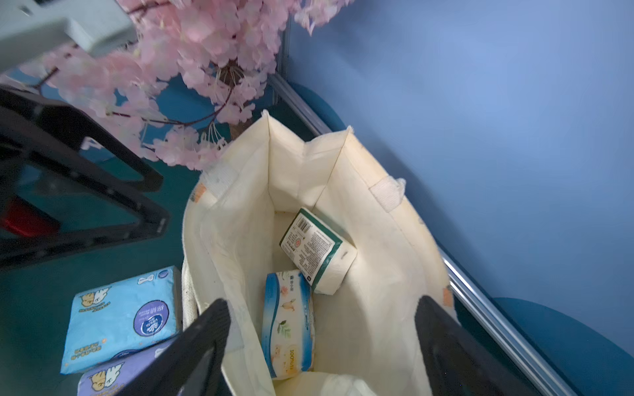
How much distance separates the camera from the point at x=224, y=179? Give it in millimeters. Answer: 267 mm
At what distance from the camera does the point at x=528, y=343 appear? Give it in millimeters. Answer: 398 mm
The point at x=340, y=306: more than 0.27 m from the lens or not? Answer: yes
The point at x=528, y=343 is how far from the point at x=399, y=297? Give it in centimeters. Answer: 31.9 cm
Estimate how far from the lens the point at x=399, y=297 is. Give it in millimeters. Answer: 291 mm
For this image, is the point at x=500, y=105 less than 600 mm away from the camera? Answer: yes
